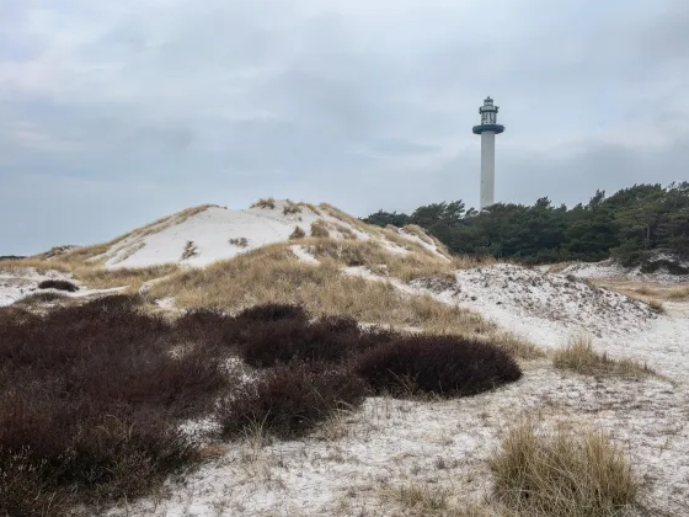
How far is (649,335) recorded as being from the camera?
466 inches

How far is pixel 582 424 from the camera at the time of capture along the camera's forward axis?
4221 mm

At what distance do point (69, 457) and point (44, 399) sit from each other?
5.46 feet

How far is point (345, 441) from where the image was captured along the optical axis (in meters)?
4.14

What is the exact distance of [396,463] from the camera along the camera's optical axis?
364 cm

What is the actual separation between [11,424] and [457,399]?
3.92 m

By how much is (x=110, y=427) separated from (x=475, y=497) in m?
2.55

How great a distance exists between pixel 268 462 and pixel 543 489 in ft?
6.18

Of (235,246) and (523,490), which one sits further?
(235,246)

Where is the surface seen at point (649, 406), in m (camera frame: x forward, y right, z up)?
(4.87, 2.98, -1.45)

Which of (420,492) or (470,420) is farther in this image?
(470,420)

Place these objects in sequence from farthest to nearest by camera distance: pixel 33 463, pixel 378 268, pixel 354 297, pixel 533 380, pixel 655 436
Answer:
pixel 378 268 > pixel 354 297 > pixel 533 380 > pixel 655 436 > pixel 33 463

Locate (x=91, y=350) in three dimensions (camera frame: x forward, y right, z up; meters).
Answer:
(6.81, -3.33, -1.21)

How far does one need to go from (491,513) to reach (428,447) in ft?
4.19

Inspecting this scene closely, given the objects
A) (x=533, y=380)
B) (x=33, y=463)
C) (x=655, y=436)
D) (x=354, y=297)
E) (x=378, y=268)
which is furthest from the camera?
(x=378, y=268)

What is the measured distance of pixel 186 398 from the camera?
5.01 m

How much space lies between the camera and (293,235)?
24286 mm

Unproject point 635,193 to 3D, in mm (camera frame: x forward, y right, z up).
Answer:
(46759, 27285, 6049)

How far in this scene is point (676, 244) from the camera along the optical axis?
33.0m

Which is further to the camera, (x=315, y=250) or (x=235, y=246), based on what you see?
(x=235, y=246)

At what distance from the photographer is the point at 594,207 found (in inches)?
1824

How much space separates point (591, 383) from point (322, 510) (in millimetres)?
4354

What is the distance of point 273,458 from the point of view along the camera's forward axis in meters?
3.78
